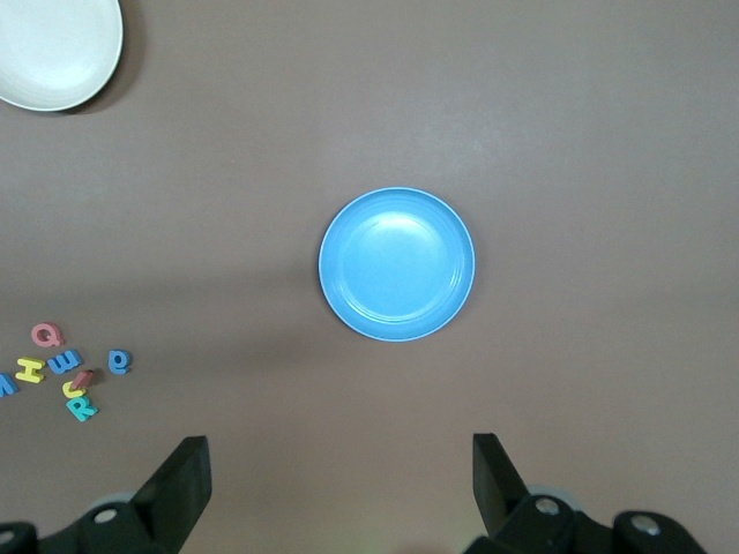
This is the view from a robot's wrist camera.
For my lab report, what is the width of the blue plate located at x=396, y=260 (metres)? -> About 0.20 metres
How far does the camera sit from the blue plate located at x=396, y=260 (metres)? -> About 0.59 metres
